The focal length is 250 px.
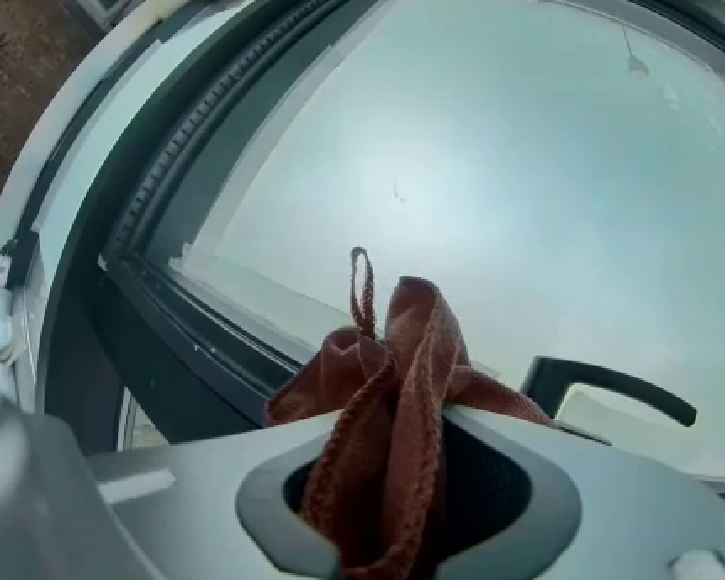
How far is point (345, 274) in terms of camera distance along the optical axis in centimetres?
21.9

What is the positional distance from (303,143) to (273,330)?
213mm

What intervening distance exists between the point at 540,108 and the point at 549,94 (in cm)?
3.3

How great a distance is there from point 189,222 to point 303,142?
16.7cm

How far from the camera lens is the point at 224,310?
211 millimetres

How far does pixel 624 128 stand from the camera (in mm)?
161

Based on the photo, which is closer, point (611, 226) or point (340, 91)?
point (611, 226)

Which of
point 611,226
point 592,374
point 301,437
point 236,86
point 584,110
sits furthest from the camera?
point 236,86

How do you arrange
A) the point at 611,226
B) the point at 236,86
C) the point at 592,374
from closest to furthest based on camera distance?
the point at 592,374 → the point at 611,226 → the point at 236,86

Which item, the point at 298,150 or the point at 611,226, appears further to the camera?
the point at 298,150

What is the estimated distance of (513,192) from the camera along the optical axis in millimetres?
189

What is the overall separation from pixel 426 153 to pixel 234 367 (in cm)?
23.9

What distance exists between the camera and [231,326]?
7.06 inches

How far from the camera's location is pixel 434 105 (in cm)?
23.8

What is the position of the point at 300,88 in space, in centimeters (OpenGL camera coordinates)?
(-10.1, 28.6, -31.0)

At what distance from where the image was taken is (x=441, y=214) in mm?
205

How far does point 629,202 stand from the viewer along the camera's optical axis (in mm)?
150

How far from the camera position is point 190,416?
0.157m

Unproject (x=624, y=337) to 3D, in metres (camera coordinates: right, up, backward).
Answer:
(0.202, -0.040, -0.133)

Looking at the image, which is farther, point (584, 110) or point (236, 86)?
point (236, 86)

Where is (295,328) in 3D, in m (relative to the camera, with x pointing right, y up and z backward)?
(-0.059, -0.034, -0.223)

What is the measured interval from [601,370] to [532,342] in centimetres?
5.4

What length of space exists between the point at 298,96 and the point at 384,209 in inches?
9.49
